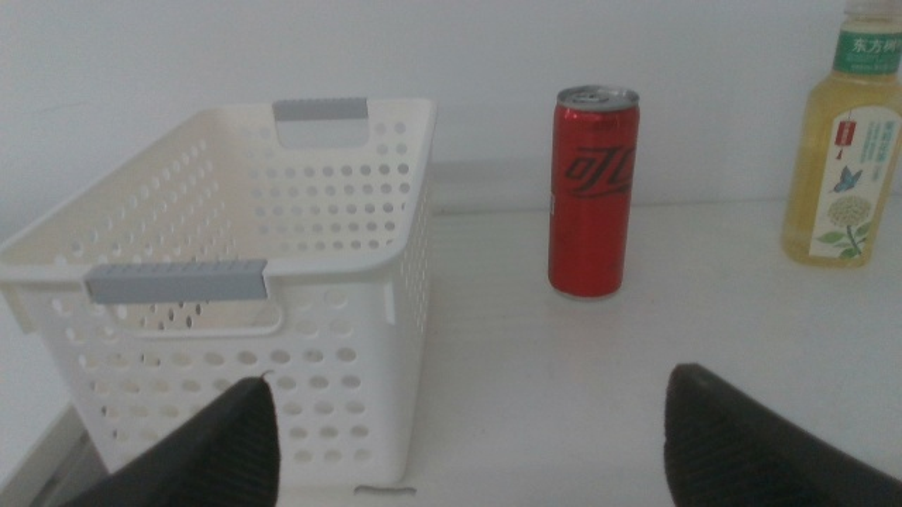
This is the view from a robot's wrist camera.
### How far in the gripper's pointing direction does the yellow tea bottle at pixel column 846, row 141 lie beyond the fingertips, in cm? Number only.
35.0

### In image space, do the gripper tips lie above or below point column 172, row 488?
Above.

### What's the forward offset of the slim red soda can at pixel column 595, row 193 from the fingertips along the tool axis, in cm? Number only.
31.6

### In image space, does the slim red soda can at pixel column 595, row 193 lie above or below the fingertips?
Above.

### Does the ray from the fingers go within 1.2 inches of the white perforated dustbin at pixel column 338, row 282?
Nope.

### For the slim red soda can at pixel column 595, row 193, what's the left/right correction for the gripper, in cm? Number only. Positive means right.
+9.4

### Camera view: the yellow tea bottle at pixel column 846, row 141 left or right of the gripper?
right

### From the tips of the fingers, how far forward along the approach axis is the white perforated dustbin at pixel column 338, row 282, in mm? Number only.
128

